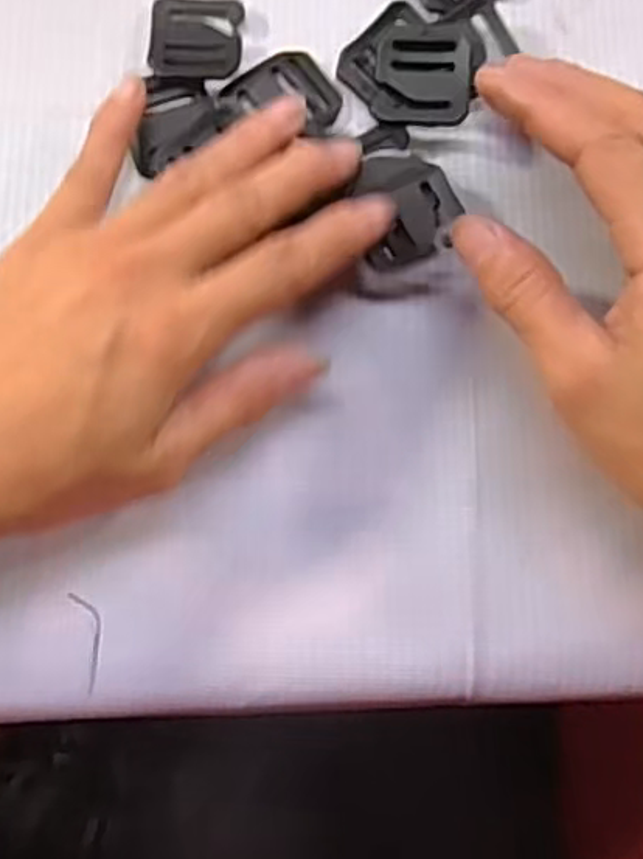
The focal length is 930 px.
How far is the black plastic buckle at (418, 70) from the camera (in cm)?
30.4
